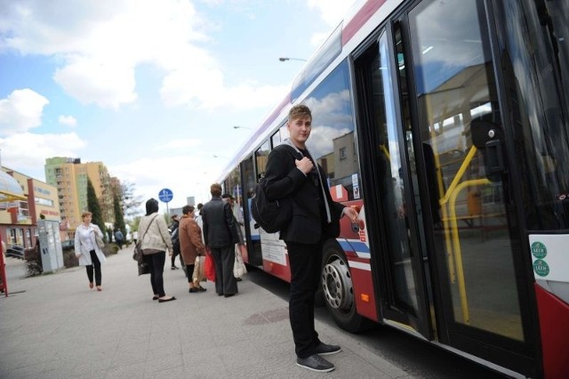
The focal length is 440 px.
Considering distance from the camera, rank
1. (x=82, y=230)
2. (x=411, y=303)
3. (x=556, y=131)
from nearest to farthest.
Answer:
(x=556, y=131) < (x=411, y=303) < (x=82, y=230)

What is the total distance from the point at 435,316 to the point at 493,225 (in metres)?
0.84

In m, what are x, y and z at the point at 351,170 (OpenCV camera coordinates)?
(0.61, -0.17, 3.94)

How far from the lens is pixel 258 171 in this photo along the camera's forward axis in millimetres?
7906

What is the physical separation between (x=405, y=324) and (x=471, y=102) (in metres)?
1.69

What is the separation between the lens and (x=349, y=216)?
138 inches

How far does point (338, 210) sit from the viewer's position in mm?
3605

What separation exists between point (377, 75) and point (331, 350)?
234 centimetres

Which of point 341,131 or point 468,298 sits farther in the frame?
point 341,131

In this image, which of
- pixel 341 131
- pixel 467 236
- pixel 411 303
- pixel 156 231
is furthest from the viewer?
pixel 156 231

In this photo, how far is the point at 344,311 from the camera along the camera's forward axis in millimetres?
4422

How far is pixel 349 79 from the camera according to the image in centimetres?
383

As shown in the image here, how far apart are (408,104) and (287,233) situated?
129cm

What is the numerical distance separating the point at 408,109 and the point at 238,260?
5553mm

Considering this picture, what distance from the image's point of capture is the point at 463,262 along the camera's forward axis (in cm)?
269

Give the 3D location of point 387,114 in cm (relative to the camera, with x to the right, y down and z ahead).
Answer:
(78, -57, 333)

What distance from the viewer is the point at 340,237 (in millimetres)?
4250

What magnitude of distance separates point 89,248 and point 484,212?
357 inches

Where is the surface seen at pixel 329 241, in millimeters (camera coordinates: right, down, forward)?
(467, 541, 4531)

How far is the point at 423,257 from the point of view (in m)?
2.96

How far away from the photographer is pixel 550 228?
80.7 inches

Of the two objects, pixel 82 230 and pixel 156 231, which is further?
pixel 82 230

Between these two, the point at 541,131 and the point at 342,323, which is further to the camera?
the point at 342,323
